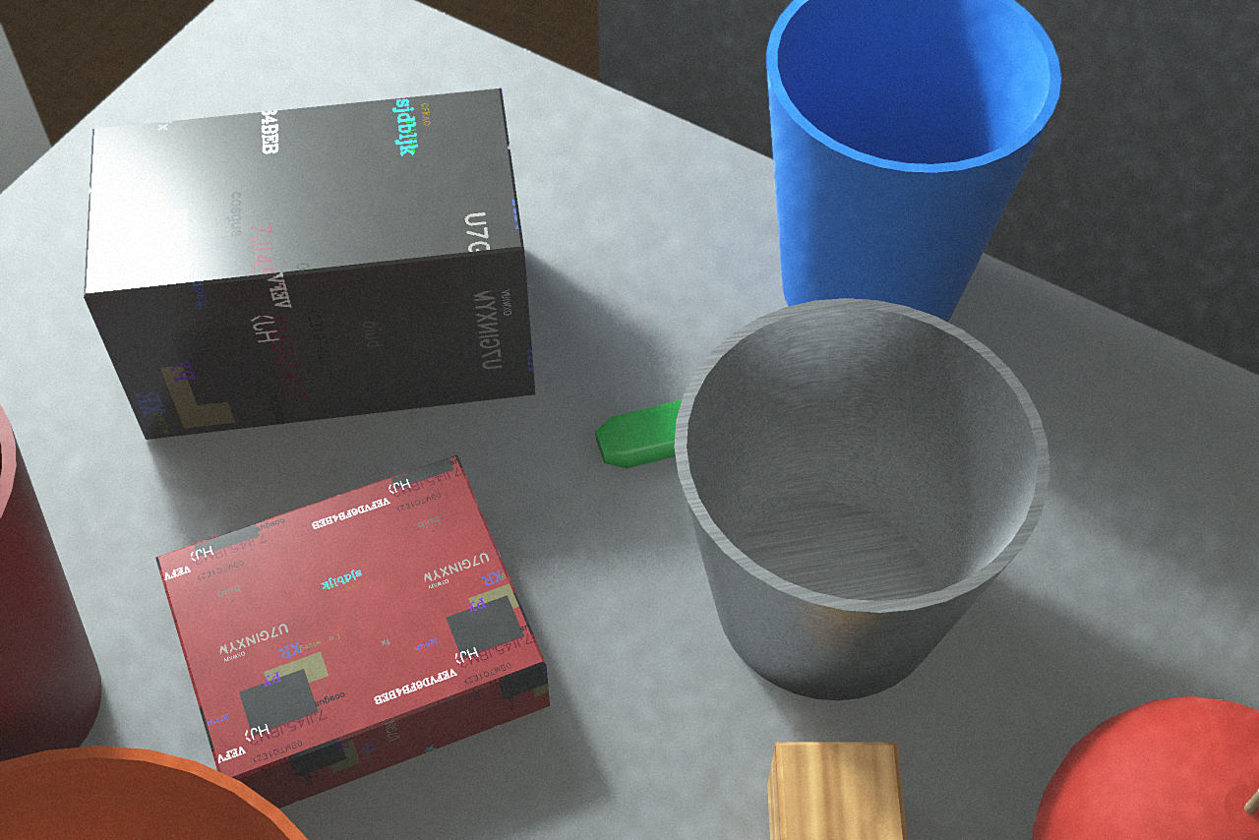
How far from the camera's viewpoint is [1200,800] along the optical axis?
0.362m

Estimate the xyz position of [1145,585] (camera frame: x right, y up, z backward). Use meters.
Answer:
(0.148, -0.047, -0.472)

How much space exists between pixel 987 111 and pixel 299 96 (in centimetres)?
24.1

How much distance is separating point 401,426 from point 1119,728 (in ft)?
0.751

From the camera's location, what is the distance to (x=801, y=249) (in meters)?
0.489

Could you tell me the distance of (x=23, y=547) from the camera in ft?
1.211

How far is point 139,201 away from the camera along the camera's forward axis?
0.459m

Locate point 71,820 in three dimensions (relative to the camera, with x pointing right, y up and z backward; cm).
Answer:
(-13.7, -9.9, -40.6)

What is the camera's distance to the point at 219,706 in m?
0.421

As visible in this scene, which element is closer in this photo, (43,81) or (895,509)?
(895,509)

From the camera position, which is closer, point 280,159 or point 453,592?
point 453,592

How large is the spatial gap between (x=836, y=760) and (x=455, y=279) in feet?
0.543

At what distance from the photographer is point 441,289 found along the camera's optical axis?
46.0cm

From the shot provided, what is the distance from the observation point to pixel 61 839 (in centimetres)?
40.7

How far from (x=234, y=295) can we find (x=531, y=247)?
122 millimetres

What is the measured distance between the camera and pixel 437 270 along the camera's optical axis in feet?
1.485

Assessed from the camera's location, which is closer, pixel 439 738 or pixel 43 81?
pixel 439 738
